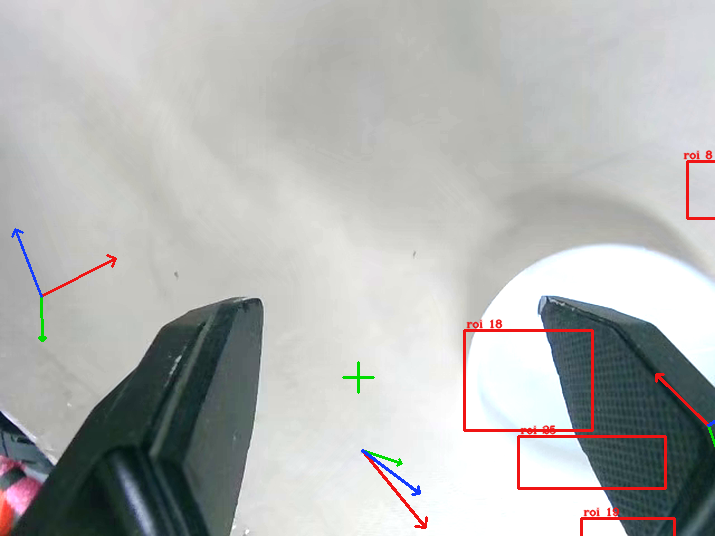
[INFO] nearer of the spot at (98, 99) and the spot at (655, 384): The spot at (655, 384)
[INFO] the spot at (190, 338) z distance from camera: 0.070m
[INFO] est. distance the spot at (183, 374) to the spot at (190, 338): 0.008m
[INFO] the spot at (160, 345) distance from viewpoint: 0.068m
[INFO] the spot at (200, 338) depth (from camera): 0.070m
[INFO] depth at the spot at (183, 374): 0.063m
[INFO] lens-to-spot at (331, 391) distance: 0.130m
